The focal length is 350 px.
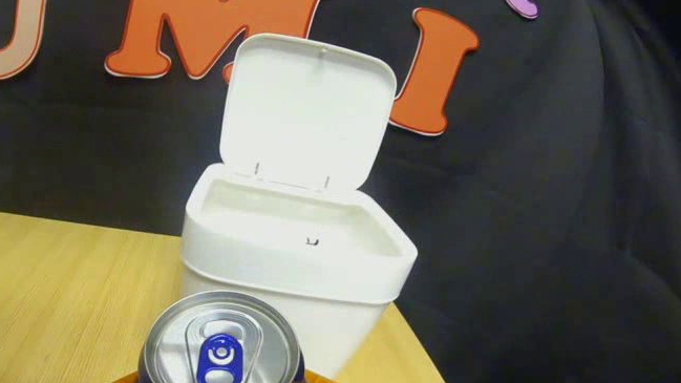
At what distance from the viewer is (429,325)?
2.844ft

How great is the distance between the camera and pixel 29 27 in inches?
13.65

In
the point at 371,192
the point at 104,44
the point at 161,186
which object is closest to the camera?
the point at 104,44

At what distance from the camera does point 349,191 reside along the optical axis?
1.506 ft

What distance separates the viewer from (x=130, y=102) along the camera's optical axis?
49.9 centimetres

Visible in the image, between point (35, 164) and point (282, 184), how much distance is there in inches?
21.05

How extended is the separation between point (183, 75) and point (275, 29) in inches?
7.20

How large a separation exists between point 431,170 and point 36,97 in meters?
0.85

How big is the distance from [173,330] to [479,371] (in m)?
0.90

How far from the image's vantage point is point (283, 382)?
0.10 metres

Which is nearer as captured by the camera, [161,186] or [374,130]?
[374,130]

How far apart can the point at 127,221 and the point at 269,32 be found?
52.2 centimetres

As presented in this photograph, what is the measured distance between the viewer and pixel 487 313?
0.77m

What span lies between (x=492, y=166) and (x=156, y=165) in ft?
2.53

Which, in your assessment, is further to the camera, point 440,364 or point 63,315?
point 440,364

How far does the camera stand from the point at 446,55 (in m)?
0.62

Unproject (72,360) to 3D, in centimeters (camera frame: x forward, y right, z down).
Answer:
(24.0, -28.3, 21.6)

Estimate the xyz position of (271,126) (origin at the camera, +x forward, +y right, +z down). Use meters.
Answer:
(0.405, -0.081, -0.092)

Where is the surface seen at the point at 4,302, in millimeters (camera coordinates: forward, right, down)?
(258, -438, 164)

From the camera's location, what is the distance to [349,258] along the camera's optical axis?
0.22 metres

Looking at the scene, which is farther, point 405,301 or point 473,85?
point 405,301

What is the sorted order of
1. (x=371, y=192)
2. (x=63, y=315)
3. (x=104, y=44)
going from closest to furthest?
(x=63, y=315)
(x=104, y=44)
(x=371, y=192)

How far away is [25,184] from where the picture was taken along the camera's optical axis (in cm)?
48.2
